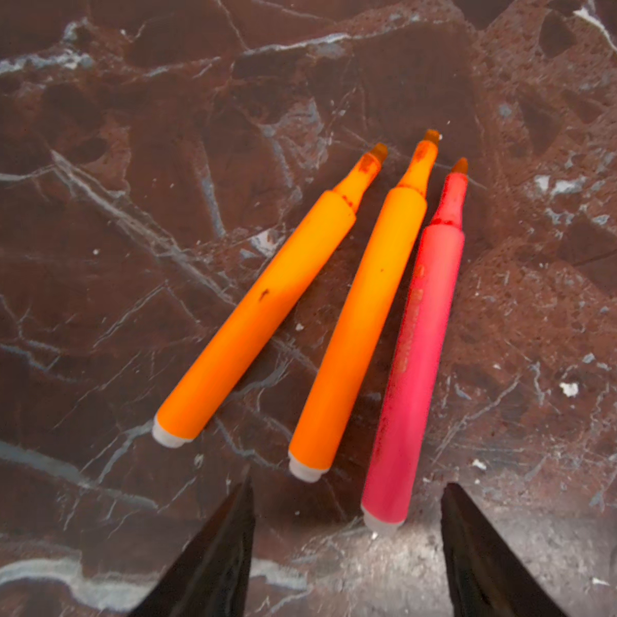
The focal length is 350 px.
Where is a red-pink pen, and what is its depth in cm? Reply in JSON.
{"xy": [392, 470], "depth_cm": 11.3}
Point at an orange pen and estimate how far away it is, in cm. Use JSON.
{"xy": [351, 348], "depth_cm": 11.8}
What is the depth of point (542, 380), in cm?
12.8
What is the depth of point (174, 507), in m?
0.126
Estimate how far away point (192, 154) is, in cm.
13.6
